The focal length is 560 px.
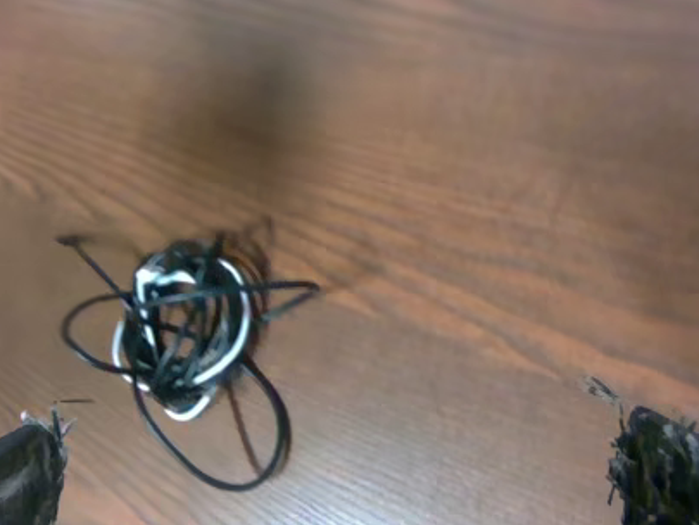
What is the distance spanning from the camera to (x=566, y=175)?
330mm

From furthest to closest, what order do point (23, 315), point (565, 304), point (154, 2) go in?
point (154, 2), point (23, 315), point (565, 304)

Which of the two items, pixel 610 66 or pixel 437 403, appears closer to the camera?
pixel 437 403

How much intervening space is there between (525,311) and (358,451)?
4.86 inches

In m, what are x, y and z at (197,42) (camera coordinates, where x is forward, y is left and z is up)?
(0.476, 0.131, 0.189)

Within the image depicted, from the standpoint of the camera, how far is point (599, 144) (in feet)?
1.081

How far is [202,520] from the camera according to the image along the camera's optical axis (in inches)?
13.45

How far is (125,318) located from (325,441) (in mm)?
167

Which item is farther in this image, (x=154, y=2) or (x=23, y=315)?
(x=154, y=2)

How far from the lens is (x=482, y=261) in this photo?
0.332 meters

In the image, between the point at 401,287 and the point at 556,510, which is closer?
the point at 556,510

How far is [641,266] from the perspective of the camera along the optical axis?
0.989 ft

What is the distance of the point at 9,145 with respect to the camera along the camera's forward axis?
0.528 metres

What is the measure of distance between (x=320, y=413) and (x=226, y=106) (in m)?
0.252

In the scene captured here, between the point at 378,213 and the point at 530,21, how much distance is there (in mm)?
159

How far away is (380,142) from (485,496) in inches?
8.92

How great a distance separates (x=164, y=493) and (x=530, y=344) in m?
0.248

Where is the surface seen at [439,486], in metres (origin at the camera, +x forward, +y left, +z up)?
(0.301, -0.048, -0.120)

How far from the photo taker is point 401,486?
0.308 metres

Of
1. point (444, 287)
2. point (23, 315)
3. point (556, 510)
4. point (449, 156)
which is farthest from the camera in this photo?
point (23, 315)

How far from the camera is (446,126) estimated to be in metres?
0.367

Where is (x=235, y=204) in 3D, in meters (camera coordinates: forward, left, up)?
(0.408, 0.084, 0.042)

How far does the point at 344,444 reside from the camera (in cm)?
32.6
